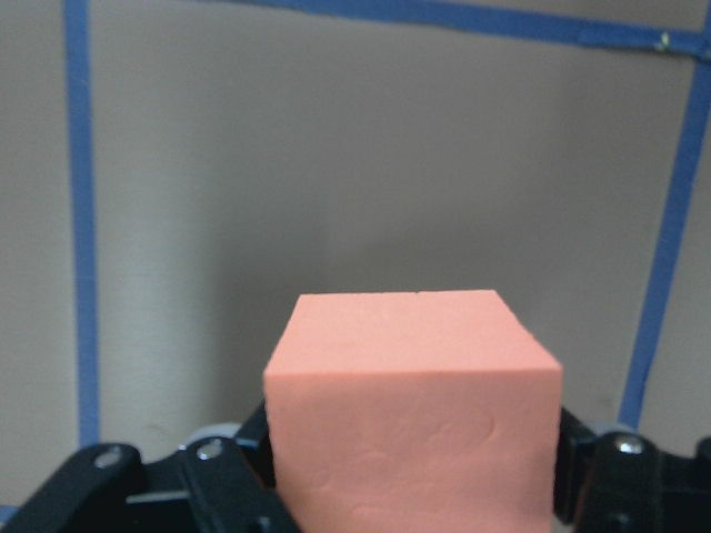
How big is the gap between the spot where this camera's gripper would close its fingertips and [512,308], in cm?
8.3

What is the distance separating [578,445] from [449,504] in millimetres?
32

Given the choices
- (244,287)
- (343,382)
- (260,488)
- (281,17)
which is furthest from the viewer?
(244,287)

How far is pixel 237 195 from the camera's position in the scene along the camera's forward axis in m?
0.21

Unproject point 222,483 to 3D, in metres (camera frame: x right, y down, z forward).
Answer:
(-0.026, 0.040, 0.094)

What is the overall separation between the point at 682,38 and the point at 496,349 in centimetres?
15.8

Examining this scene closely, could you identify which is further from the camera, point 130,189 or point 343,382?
point 130,189

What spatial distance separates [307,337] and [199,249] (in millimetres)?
104

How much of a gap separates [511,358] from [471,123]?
0.12m

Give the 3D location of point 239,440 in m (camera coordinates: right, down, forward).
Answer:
(-0.028, 0.039, 0.116)

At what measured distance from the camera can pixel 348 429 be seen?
4.55 inches

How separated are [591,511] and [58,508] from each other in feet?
0.29

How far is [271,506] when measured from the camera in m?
0.08

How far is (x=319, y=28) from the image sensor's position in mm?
199

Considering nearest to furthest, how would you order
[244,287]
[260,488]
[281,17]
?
[260,488], [281,17], [244,287]

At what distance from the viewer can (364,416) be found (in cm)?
11.5

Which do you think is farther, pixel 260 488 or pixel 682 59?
pixel 682 59

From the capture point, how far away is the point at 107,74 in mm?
204

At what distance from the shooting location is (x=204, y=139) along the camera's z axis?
0.684 ft

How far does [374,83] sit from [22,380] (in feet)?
0.66

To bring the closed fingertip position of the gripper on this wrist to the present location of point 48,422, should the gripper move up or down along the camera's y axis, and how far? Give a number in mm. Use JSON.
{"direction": "down", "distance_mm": 33}

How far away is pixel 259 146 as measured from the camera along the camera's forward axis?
0.685 feet

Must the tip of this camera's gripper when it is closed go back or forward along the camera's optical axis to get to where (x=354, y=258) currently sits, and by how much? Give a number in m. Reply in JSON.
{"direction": "forward", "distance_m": 0.058}

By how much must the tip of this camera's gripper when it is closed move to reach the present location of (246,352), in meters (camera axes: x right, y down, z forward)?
(-0.063, 0.000, 0.068)

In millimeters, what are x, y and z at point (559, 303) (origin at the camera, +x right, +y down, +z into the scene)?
(82, 16, 220)

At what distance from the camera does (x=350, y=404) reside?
0.11m

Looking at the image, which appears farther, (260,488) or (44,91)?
(44,91)
